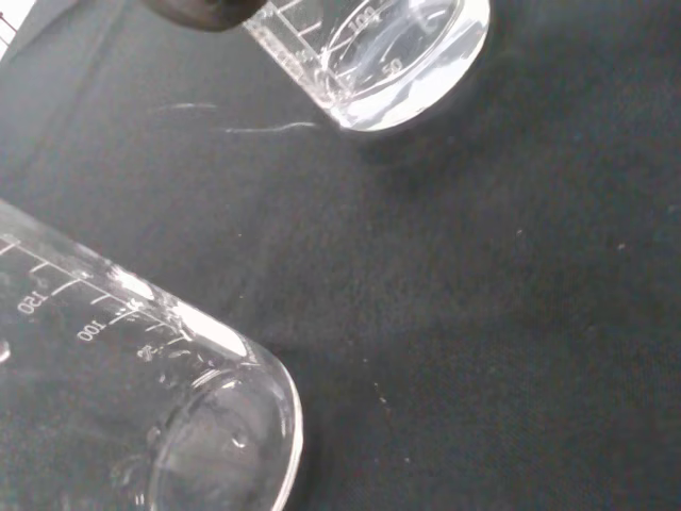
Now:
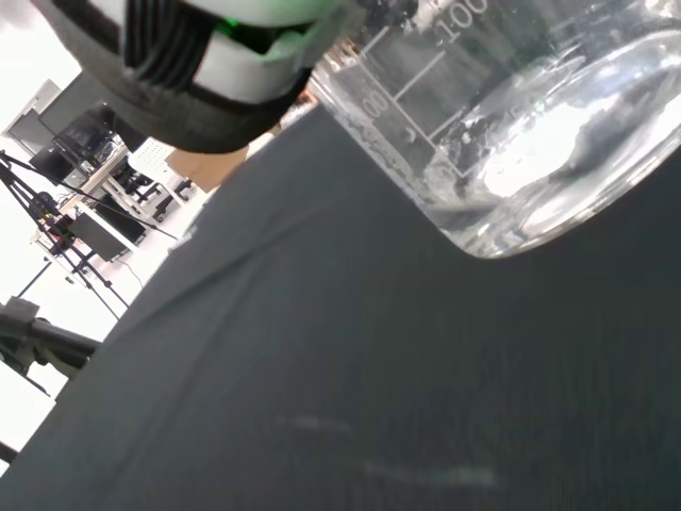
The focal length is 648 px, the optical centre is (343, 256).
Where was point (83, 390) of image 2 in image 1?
out of view
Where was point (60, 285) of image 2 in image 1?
out of view
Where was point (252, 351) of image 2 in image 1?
[138, 58]
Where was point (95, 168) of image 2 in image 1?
out of view
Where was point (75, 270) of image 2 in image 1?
out of view
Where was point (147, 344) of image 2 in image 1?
[41, 61]
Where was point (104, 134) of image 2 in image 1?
out of view
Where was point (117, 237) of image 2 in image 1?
out of view
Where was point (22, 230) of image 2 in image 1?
out of view
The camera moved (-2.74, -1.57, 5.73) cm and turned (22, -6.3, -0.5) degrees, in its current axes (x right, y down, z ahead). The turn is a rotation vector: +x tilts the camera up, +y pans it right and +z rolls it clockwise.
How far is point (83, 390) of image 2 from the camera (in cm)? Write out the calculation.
In image 1: out of view, so can't triangulate
Depth ≈ 57.3 cm
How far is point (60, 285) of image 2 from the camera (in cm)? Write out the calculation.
In image 1: out of view, so can't triangulate
Depth ≈ 619.8 cm
